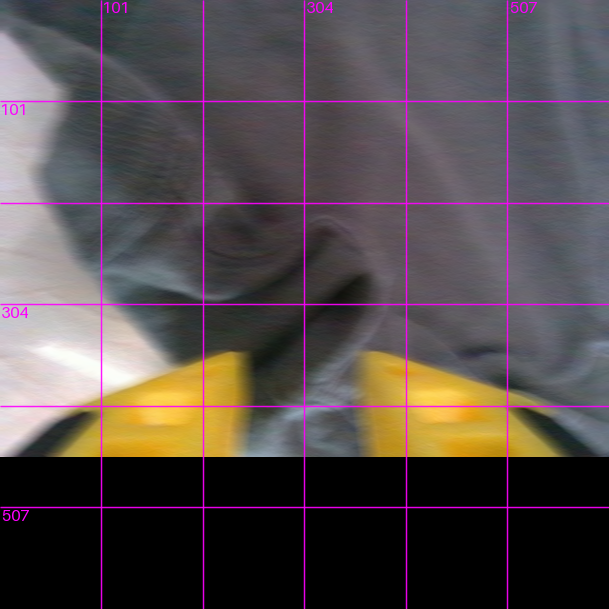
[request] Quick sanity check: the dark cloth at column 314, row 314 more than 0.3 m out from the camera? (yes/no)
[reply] no
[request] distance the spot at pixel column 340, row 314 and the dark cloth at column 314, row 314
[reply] ~0.008 m
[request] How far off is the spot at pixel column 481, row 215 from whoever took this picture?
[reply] ~0.172 m
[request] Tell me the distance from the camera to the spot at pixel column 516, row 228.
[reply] ~0.184 m
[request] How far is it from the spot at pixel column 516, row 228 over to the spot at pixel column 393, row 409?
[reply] ~0.155 m
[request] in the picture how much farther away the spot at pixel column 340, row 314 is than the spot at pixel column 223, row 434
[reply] ~0.043 m
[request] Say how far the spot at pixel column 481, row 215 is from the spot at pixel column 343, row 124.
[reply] ~0.084 m
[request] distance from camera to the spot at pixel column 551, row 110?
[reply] ~0.177 m
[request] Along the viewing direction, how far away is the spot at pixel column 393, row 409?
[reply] ~0.063 m
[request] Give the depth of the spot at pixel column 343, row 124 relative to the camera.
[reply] ~0.135 m
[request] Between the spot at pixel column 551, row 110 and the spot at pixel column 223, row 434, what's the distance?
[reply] ~0.197 m
